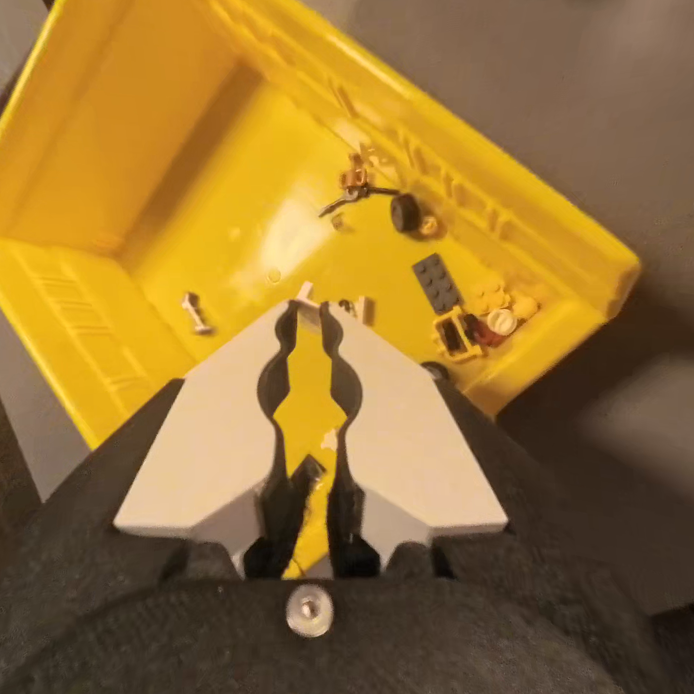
Operator: Looking from the camera, how much further away is the spot at pixel (625, 31) than the spot at pixel (381, 435)?
[A] 12 cm
[B] 7 cm
Robot: A
Operator: What's the depth to the spot at pixel (137, 91)?
[A] 46 cm
[B] 88 cm
[C] 24 cm
[D] 169 cm
Robot: C
Operator: does the spot at pixel (651, 257) sit further than 30 cm away from the lens
[A] No
[B] Yes
Robot: A
Operator: What's the camera-distance offset of the spot at pixel (8, 439) beyond the spot at pixel (645, 241)?
[A] 199 cm
[B] 125 cm
Robot: B
Operator: From where this photo was taken, how far away is the spot at pixel (152, 349)?
[A] 17 cm
[B] 43 cm
[C] 27 cm
[D] 70 cm
Robot: C
Operator: Measure how far the spot at pixel (381, 435) and the spot at pixel (8, 439) are from each other.
[A] 122 cm
[B] 197 cm
Robot: B
